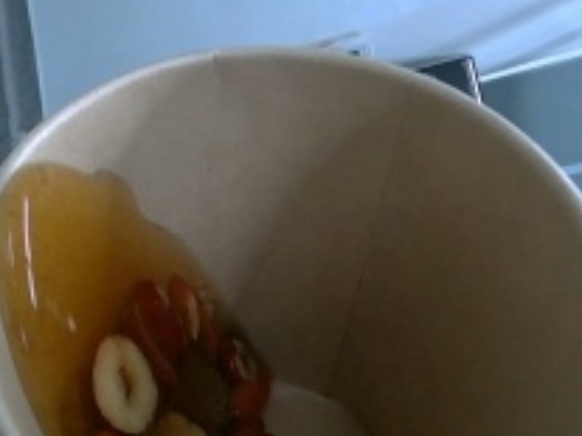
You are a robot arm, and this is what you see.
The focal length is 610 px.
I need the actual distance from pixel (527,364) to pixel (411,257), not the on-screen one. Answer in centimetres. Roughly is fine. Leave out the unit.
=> 3
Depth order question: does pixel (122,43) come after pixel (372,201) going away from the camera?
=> yes
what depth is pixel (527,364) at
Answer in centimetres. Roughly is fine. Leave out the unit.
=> 9
